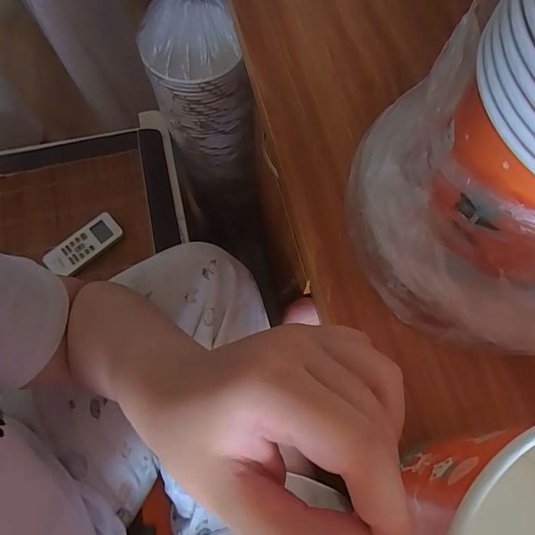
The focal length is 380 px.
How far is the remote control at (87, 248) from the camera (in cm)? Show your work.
Edges: (50, 270), (116, 222)
True size parallel to the image plane ≈ 13.9 cm
Size in the image = √((116 - 50)² + (270 - 222)²) = 82 px
Distance from the camera = focal length · true size / size in the image = 380 · 13.9 / 82 = 64.4 cm
